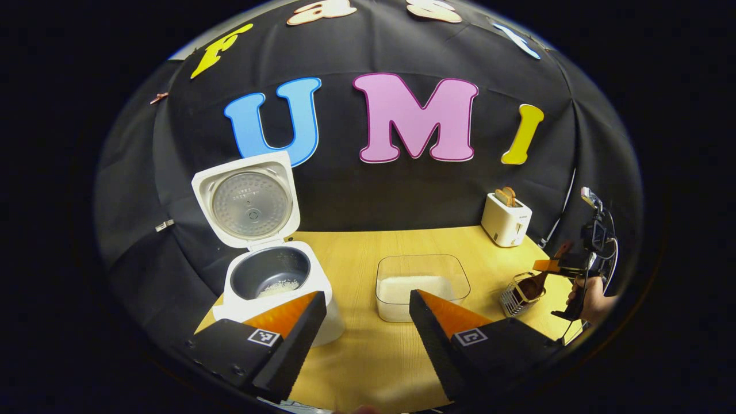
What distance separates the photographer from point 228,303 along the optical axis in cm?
24.1

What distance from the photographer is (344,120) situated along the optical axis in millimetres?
450

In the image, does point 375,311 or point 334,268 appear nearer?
point 375,311

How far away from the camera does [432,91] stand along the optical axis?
37.7cm

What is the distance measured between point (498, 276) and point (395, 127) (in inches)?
23.33

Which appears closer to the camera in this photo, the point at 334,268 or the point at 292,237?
the point at 334,268

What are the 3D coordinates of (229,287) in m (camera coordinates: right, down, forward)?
(-0.307, 0.188, 0.288)

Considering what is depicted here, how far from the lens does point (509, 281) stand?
402 mm

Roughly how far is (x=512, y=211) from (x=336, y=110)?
67.0 centimetres

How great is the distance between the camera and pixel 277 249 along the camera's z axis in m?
0.437

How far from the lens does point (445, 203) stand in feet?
2.094

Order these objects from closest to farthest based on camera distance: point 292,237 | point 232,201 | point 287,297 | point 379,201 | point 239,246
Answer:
1. point 287,297
2. point 232,201
3. point 239,246
4. point 379,201
5. point 292,237

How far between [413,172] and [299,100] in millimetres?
423

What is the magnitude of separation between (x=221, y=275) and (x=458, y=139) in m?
1.183

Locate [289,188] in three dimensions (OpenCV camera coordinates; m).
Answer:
(-0.185, -0.064, 0.403)

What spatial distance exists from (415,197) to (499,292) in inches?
17.76

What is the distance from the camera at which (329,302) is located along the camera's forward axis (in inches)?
9.63

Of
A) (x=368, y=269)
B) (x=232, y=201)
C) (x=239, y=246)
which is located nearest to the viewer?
(x=232, y=201)

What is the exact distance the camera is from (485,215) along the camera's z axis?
0.661 m

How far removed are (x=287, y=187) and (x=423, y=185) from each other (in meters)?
0.419

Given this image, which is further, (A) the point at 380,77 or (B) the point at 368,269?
(B) the point at 368,269

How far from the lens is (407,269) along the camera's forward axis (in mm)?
464

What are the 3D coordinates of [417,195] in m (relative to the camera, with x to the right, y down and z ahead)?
(0.169, -0.064, 0.617)
